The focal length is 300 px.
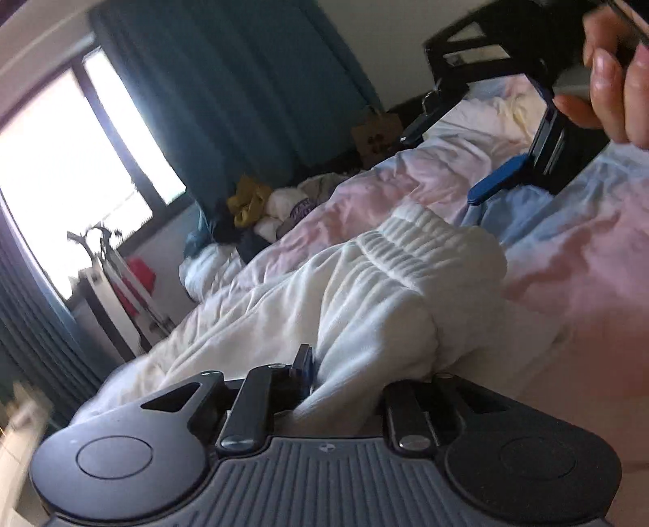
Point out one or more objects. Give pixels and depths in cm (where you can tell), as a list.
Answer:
- white knit garment (390,284)
- bedspread (568,251): 22.8 cm

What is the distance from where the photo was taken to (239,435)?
0.060 m

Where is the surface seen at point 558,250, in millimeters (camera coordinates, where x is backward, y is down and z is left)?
(-236, -26, -229)

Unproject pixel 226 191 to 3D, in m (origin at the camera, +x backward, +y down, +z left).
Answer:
(-1.403, -0.432, 0.518)

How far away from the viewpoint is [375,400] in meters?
0.088

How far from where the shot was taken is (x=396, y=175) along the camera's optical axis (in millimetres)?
621

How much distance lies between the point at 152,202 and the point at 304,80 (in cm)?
114.2

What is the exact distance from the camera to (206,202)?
1352 mm

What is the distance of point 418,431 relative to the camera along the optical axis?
0.205 feet

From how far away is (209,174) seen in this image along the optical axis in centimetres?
135.4

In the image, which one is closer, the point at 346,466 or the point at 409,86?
the point at 346,466

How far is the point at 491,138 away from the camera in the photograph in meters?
0.546

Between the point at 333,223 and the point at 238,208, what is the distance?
2.544 ft

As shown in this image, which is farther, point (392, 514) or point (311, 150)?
point (311, 150)

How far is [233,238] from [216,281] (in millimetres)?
227

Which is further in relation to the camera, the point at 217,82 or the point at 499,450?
the point at 217,82

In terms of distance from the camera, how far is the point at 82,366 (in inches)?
46.12

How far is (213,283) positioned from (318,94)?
1.249 meters
